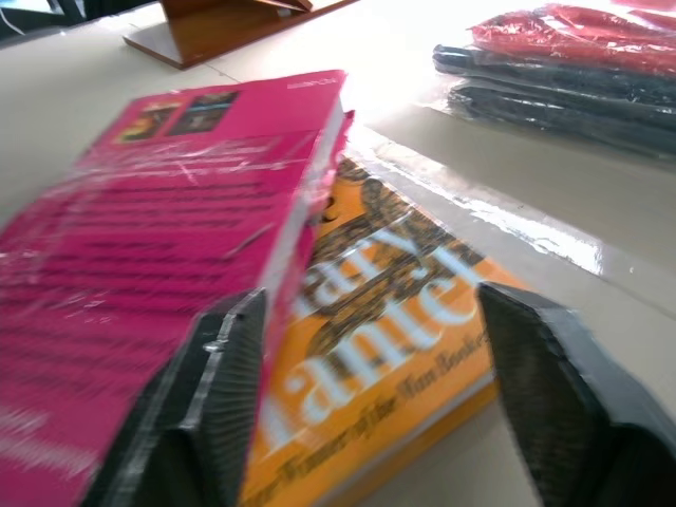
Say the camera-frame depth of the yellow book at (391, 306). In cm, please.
Maybe 16.1 centimeters.

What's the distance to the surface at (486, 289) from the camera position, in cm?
The depth is 10.2 centimeters.

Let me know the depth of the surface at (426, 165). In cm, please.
I'd estimate 25.7 centimeters.

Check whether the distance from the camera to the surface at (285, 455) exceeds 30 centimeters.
No.

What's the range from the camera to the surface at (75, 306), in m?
Its depth is about 0.156 meters.

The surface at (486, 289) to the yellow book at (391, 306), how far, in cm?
I get 6.2 centimeters.

